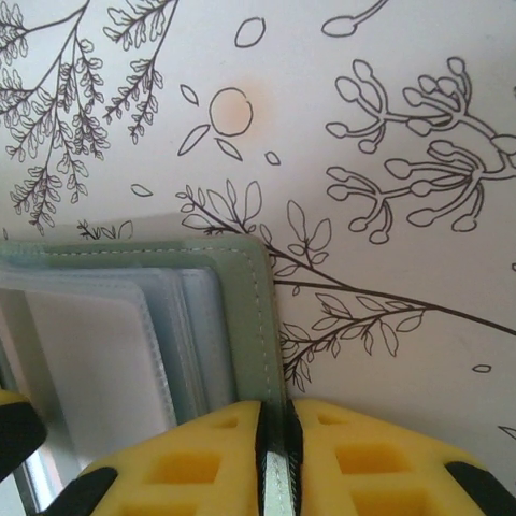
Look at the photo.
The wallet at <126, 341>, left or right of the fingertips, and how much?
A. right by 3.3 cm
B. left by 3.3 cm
B.
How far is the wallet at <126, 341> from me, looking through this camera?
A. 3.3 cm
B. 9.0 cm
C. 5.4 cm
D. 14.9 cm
B.
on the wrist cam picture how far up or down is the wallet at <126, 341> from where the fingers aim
Up by 1.7 cm
